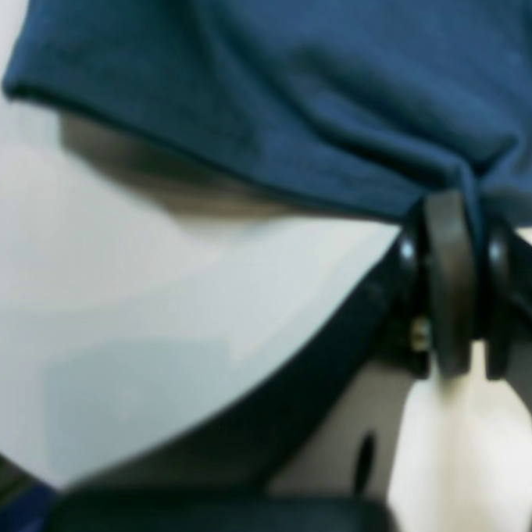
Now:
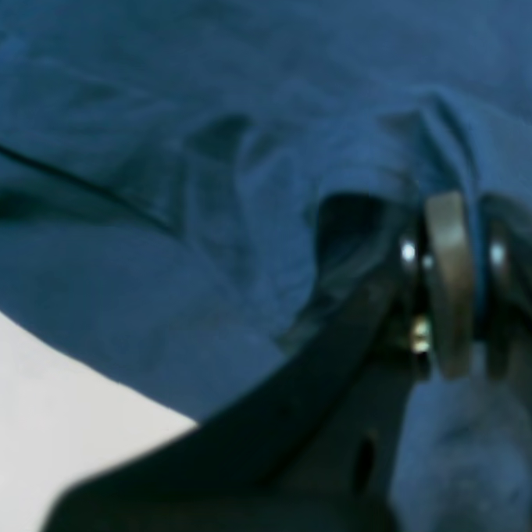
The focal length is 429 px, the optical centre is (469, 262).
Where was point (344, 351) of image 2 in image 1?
on the gripper
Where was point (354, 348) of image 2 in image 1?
on the gripper
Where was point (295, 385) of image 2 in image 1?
on the gripper
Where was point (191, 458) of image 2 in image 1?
on the gripper
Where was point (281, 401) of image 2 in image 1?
on the gripper
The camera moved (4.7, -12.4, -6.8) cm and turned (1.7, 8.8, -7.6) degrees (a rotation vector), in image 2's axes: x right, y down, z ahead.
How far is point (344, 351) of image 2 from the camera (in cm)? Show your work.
Same point in image 1: it moves with the camera, so can't triangulate
Depth by eye ≈ 6.6 cm
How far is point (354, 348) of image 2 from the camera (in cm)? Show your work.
Same point in image 1: it moves with the camera, so can't triangulate
Depth by eye ≈ 6.7 cm
